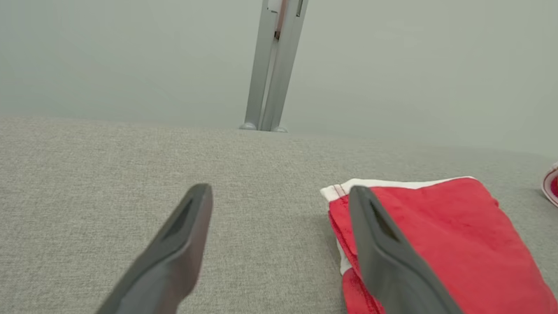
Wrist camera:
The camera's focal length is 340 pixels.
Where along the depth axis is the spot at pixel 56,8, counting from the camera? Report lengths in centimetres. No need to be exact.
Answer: The spot at pixel 56,8 sits 56 centimetres from the camera.
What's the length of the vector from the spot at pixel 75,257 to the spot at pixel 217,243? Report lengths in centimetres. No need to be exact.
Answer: Measured point to point, the spot at pixel 75,257 and the spot at pixel 217,243 are 9 centimetres apart.
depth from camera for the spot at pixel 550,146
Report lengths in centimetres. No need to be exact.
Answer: The distance from the camera to the spot at pixel 550,146 is 101 centimetres.
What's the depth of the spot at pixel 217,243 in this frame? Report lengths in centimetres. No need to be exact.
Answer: The spot at pixel 217,243 appears at a camera distance of 24 centimetres.
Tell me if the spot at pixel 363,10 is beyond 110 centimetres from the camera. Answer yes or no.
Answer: No.
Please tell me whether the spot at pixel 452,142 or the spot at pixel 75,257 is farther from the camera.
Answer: Comparing how far the spot at pixel 452,142 and the spot at pixel 75,257 are from the camera, the farther is the spot at pixel 452,142.
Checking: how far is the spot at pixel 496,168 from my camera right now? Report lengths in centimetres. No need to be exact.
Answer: The photo places the spot at pixel 496,168 at a depth of 47 centimetres.
